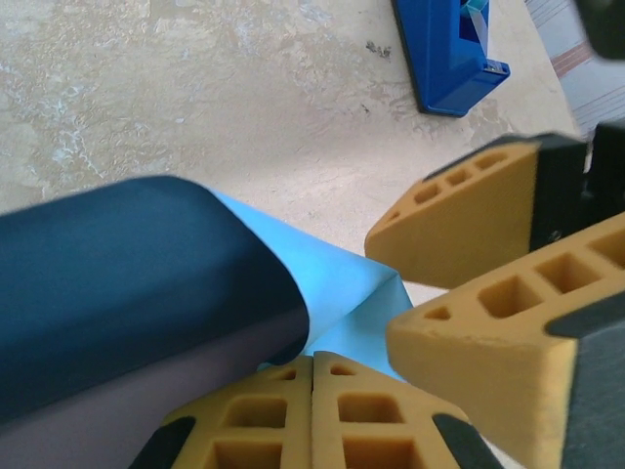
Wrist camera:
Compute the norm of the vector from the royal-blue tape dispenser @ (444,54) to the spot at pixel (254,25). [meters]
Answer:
0.171 m
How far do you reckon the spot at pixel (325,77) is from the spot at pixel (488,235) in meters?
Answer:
They're about 0.241 m apart.
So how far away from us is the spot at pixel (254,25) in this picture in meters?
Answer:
The spot at pixel (254,25) sits about 0.304 m away.
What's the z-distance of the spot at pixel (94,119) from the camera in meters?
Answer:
Roughly 0.231 m from the viewpoint.
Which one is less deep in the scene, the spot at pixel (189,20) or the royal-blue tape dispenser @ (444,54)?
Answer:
Closer: the spot at pixel (189,20)
